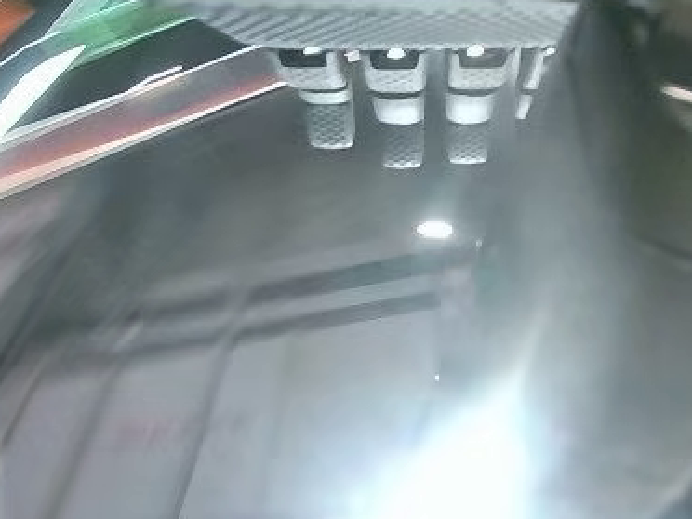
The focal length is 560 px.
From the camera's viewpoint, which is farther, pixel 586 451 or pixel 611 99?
pixel 586 451

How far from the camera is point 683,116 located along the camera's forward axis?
4.7cm

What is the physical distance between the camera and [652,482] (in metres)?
0.084

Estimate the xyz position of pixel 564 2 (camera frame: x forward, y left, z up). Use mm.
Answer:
(62, -25, 30)

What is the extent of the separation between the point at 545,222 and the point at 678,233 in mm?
15

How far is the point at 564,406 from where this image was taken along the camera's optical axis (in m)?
0.077

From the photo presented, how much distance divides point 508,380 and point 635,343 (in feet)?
0.073

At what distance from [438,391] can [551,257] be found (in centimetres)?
5.1

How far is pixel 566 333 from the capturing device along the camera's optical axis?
0.221 ft

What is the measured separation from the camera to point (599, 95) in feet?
0.173

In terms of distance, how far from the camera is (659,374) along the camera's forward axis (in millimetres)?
65

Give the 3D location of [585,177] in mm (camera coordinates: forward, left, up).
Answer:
(57, -26, 9)

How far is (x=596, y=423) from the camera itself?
0.076 meters

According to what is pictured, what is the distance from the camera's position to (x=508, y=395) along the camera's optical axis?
0.083 m

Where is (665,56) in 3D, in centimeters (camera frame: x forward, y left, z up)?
(4.8, -3.0, 1.9)

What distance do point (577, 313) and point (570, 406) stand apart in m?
0.019

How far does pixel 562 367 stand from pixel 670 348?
0.048ft

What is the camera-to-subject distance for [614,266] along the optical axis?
58 mm

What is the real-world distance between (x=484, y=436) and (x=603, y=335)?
3.7 cm
